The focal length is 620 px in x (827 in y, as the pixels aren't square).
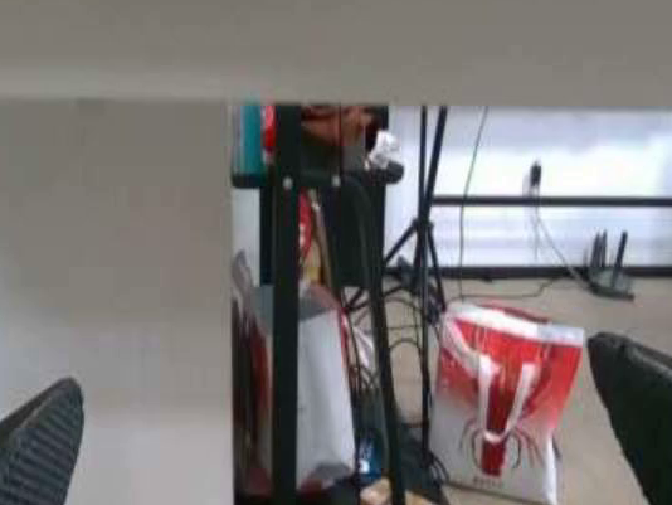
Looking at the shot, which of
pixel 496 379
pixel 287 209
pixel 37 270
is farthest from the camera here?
pixel 496 379

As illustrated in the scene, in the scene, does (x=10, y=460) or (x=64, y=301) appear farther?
(x=64, y=301)

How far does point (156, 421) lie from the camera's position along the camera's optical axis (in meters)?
0.79

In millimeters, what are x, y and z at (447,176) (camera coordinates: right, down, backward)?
(507, -252, -2920)

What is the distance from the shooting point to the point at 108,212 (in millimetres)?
740

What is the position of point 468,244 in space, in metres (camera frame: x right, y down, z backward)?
(0.621, -0.017, -2.977)

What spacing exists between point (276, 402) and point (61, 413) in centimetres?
86.5

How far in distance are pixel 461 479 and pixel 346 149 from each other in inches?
27.67

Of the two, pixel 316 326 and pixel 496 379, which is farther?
pixel 496 379

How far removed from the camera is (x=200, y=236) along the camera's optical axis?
30.19 inches

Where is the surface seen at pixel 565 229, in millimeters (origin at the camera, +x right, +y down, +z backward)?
(1083, -71, -3031)

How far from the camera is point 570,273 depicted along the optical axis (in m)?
3.07

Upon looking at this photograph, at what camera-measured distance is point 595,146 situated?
301.2cm

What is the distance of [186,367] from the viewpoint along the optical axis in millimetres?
789

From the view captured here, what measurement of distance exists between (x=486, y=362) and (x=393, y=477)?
0.40 meters

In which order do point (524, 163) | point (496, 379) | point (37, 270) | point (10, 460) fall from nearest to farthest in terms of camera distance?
point (10, 460) < point (37, 270) < point (496, 379) < point (524, 163)

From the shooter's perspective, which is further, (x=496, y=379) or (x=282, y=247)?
(x=496, y=379)

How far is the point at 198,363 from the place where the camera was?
2.595ft

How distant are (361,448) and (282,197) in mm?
569

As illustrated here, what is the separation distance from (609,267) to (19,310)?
9.333 ft

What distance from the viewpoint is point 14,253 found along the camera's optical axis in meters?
0.73

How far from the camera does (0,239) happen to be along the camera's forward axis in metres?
0.72

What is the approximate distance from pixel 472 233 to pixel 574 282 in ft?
1.77
